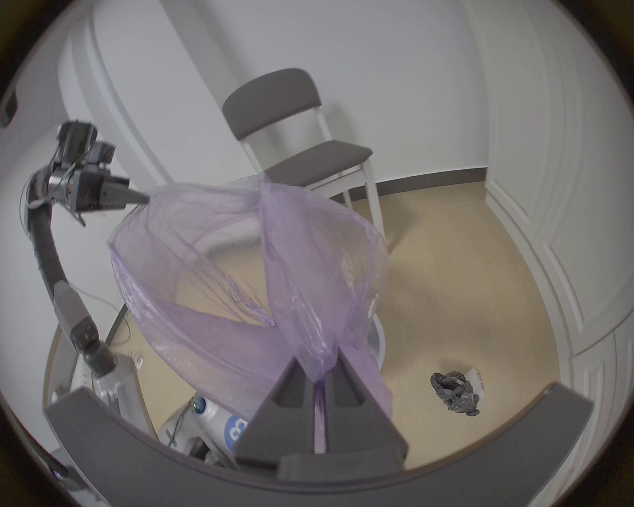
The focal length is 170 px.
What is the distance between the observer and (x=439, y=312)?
0.453 meters

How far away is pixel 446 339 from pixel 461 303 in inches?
5.19

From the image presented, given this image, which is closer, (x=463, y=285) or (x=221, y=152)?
(x=463, y=285)

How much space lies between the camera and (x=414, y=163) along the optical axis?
78.9 centimetres

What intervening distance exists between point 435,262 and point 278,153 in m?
0.967

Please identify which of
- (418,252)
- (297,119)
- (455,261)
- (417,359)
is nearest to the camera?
(417,359)

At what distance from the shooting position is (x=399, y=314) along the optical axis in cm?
50.6

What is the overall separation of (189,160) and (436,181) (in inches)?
54.62

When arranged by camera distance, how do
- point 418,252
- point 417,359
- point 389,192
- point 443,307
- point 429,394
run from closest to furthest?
point 429,394
point 417,359
point 443,307
point 418,252
point 389,192

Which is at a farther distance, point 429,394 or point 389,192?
point 389,192

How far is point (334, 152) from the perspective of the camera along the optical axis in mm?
453

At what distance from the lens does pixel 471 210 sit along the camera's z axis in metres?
0.637

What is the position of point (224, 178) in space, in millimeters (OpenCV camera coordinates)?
(-487, -397, 789)

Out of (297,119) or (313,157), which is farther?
(297,119)

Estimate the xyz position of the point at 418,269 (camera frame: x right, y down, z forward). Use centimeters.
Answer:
(38.2, 5.7, 57.9)

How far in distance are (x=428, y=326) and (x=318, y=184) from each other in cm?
52.7

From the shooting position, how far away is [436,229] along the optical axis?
0.659 metres

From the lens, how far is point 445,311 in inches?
17.45

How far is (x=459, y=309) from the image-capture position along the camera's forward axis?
426 mm

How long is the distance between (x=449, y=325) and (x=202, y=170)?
4.166 feet

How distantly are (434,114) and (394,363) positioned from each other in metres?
1.058

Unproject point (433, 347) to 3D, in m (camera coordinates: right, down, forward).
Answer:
(0.336, 0.267, 0.396)

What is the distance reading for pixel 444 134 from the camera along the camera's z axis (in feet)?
2.049
